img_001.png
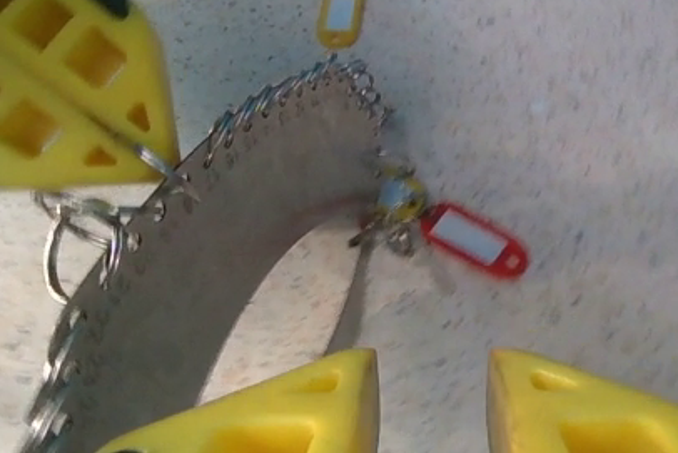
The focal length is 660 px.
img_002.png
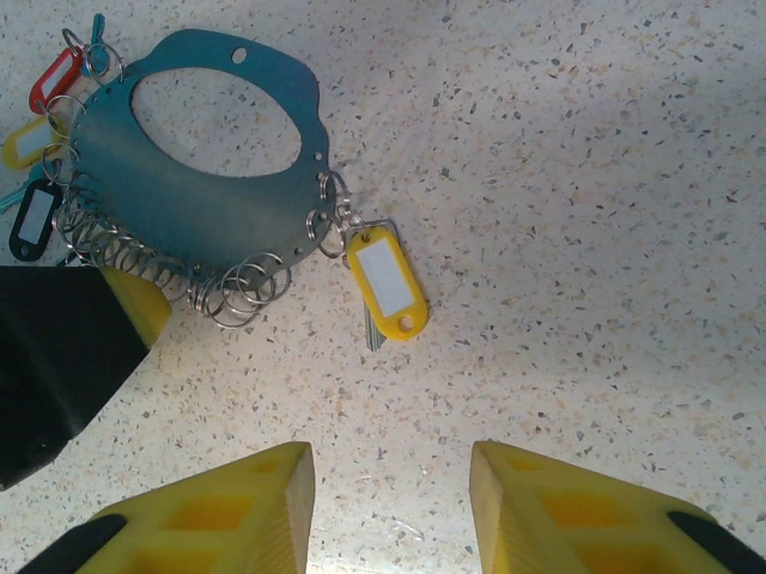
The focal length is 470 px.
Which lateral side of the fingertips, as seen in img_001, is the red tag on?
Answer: right
